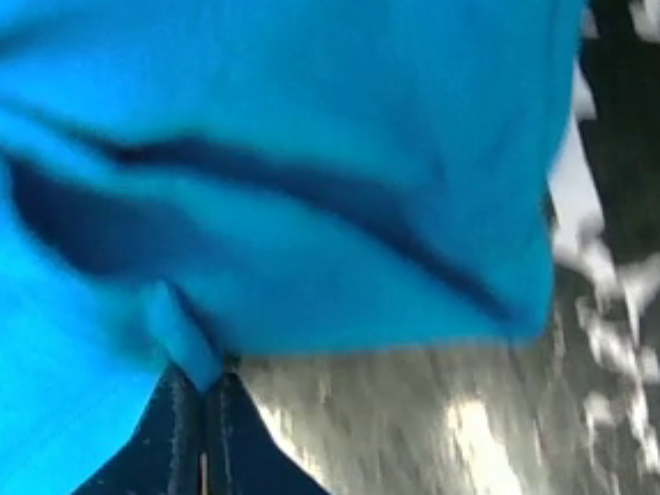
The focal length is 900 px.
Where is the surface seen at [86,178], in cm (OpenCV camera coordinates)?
(-3.5, -1.0, 12.7)

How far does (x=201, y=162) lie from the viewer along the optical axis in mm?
125

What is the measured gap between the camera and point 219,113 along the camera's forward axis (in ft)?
0.388

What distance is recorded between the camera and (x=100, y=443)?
0.156 metres

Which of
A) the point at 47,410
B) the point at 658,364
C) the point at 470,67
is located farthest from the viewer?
the point at 47,410

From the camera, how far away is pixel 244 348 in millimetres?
145

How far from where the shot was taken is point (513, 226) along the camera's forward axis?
122 millimetres

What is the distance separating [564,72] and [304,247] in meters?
0.042

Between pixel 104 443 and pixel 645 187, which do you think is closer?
pixel 645 187

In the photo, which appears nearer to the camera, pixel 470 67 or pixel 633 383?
pixel 470 67

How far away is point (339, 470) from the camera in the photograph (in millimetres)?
162

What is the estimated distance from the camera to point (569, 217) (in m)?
0.121

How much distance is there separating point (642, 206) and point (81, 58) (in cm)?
7.4

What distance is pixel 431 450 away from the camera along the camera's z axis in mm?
153

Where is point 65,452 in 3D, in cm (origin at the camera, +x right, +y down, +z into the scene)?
(-4.8, 3.7, 15.9)

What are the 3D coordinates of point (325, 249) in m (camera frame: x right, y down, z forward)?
(-0.001, 0.000, 0.128)

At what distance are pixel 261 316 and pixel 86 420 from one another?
0.130 ft

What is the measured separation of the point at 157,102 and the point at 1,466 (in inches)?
3.41

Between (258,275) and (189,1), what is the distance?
0.135ft

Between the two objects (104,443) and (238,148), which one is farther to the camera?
(104,443)

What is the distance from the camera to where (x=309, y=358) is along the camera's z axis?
5.83 inches

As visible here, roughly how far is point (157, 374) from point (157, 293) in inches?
0.62

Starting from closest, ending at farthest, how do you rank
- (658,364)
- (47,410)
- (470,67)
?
(470,67), (658,364), (47,410)
